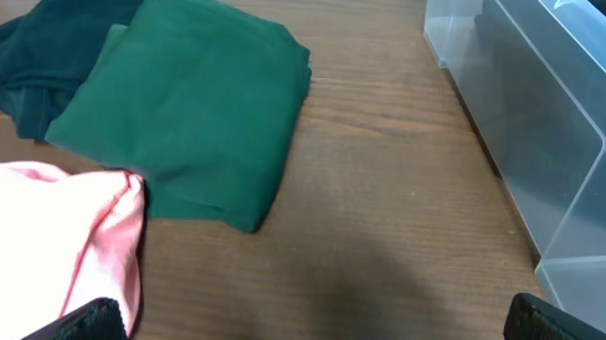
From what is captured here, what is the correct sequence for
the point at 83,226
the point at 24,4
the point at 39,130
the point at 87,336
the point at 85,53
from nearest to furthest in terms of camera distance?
the point at 87,336
the point at 83,226
the point at 39,130
the point at 85,53
the point at 24,4

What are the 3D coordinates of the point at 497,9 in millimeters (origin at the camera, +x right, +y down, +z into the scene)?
(113, -93, 233)

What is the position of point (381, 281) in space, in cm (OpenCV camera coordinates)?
(4.6, 6.4, 23.2)

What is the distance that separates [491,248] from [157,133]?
0.21 m

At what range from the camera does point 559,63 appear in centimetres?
18.0

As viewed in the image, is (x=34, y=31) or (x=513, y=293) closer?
(x=513, y=293)

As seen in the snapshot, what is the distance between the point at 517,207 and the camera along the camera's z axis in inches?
10.32

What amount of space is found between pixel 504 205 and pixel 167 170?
21.7cm

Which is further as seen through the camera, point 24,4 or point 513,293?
point 24,4

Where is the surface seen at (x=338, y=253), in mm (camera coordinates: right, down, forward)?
(22, 51, 245)

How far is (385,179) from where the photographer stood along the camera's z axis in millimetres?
282

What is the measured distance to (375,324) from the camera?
0.21 meters

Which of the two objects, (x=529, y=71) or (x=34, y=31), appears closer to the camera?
(x=529, y=71)

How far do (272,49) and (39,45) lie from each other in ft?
0.66

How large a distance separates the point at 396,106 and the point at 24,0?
44.8cm

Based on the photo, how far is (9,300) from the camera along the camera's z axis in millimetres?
178

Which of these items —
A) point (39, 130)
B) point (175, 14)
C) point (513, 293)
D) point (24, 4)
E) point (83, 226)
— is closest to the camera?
point (83, 226)

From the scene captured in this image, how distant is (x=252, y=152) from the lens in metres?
0.25

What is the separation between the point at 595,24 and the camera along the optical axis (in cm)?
16.3

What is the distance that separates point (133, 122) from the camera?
0.741 feet

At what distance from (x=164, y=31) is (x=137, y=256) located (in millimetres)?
142

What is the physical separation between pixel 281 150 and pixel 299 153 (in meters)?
0.04

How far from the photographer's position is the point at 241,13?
0.995 ft
